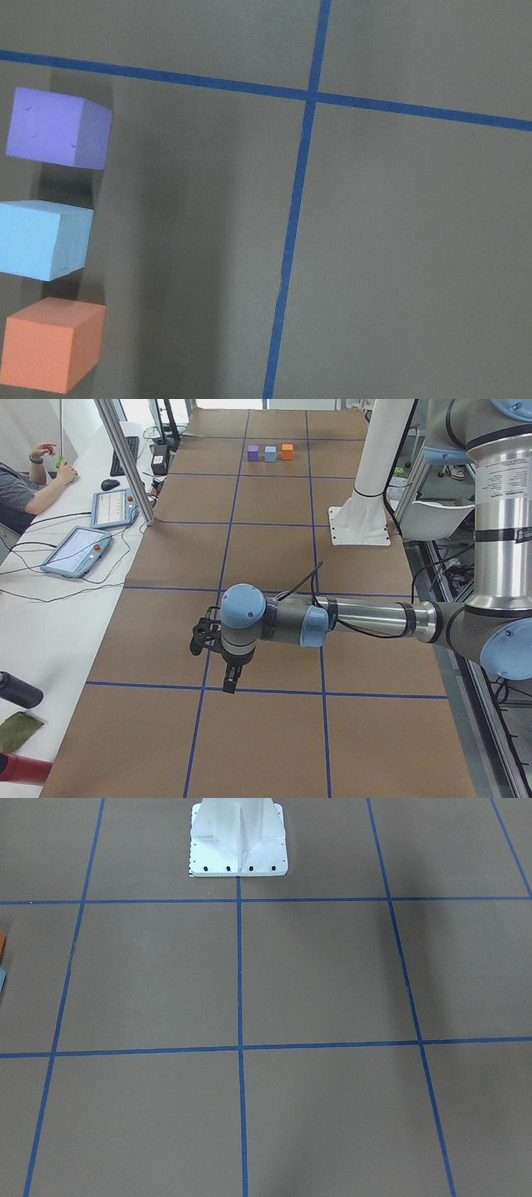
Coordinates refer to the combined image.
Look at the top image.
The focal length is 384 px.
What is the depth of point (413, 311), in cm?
38.6
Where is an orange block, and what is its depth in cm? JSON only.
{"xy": [51, 344], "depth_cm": 33.2}
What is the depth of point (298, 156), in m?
0.384
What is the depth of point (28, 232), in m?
0.327
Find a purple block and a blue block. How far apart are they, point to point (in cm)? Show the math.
Purple block: at (58, 128), depth ~ 32.8 cm
Blue block: at (44, 238), depth ~ 32.7 cm
Gap across the image ~ 9.5 cm
Depth gap = 32.8 - 32.7 = 0.1 cm
Distance = sqrt(gap across the image**2 + depth gap**2) = sqrt(9.5**2 + 0.1**2) = 9.5 cm
